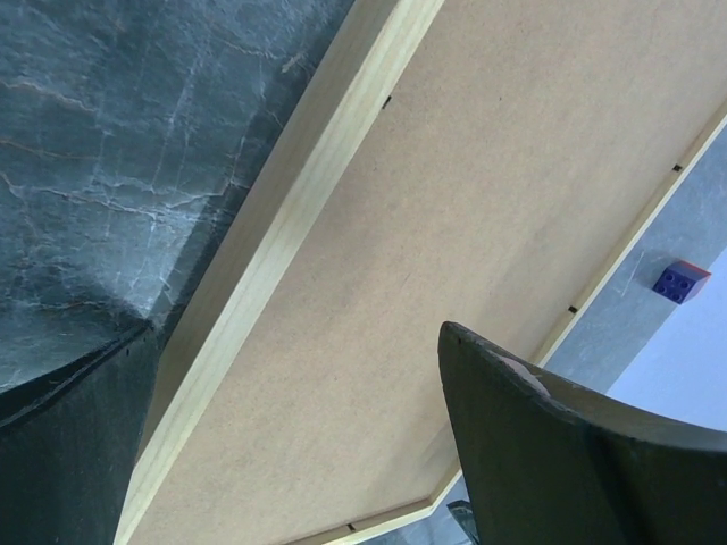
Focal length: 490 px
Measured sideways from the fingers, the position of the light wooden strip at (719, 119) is 11.5 inches right.
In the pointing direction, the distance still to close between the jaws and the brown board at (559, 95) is 4.2 inches.
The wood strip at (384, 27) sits 3.5 inches from the gripper's fingertips.
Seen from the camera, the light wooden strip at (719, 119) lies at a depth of 13.2 inches.
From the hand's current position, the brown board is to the right.
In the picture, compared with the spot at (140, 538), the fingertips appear higher.
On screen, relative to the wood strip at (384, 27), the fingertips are lower.
